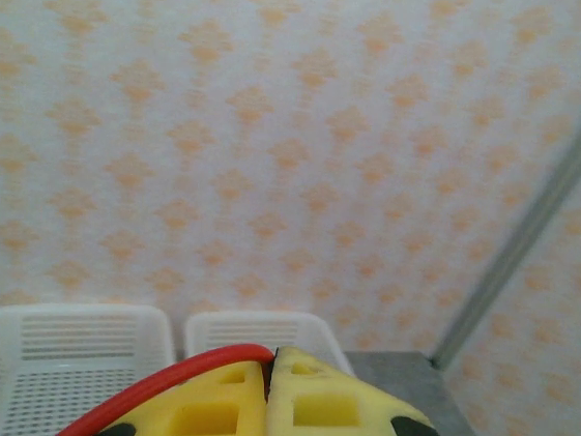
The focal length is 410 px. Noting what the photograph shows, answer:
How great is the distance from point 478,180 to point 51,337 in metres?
0.743

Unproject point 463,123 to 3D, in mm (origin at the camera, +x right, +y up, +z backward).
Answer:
(265, 144, -637)

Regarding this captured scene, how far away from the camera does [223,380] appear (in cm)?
7.6

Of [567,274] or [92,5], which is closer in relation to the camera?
[92,5]

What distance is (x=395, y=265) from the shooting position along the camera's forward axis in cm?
76.7

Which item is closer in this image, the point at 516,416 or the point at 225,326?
the point at 225,326

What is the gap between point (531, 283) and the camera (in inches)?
30.46

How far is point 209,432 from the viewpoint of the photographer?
70 mm

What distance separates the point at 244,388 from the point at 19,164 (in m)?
0.551

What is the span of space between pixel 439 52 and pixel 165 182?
418 mm

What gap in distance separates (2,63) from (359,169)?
481mm

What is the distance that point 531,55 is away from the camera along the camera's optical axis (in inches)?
23.76

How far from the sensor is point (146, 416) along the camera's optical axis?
0.063m

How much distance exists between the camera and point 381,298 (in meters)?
0.806

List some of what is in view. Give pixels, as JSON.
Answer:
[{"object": "red cable", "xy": [170, 381]}]

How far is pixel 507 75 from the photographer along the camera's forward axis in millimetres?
611

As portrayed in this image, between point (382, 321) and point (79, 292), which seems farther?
point (382, 321)

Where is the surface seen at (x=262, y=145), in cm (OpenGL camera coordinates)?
(-4.0, 10.1, -57.2)
